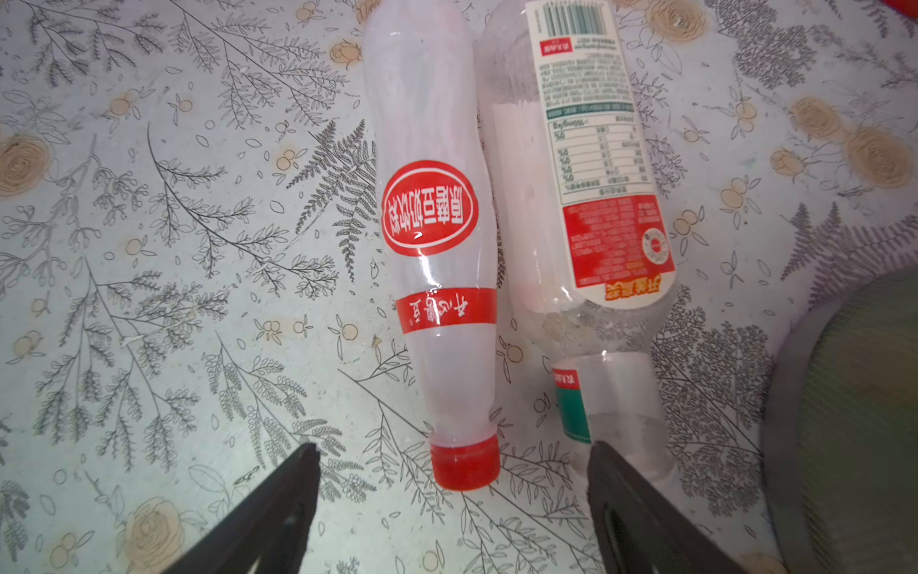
Pushing a blind up over this picture from the bottom, which disappears first: the red-and-white bottle located at x=419, y=72 or the red oval label located at x=428, y=198? the red oval label
If someone viewed this photo upside down, would the red oval label located at x=428, y=198 look lower than the red-and-white bottle located at x=419, y=72 to them? no
